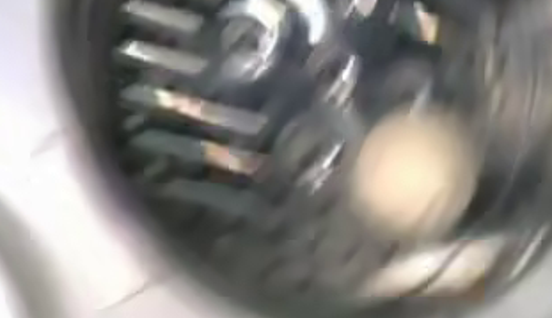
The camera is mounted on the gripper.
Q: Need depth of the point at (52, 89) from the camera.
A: The range from the camera to the point at (52, 89) is 47.5 centimeters.
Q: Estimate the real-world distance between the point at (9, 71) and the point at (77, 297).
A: The distance of the point at (9, 71) from the point at (77, 297) is about 18.1 centimeters.
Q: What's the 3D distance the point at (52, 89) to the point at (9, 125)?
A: As the crow flies, the point at (52, 89) to the point at (9, 125) is 4.2 centimeters.
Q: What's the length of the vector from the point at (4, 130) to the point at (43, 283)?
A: Straight-line distance, the point at (4, 130) to the point at (43, 283): 12.1 centimeters.
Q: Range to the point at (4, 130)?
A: The point at (4, 130) has a depth from the camera of 46.6 centimeters.
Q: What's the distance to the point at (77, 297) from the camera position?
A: The point at (77, 297) appears at a camera distance of 46.0 centimeters.
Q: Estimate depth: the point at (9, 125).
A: Measured from the camera, the point at (9, 125) is 46.8 centimeters away.
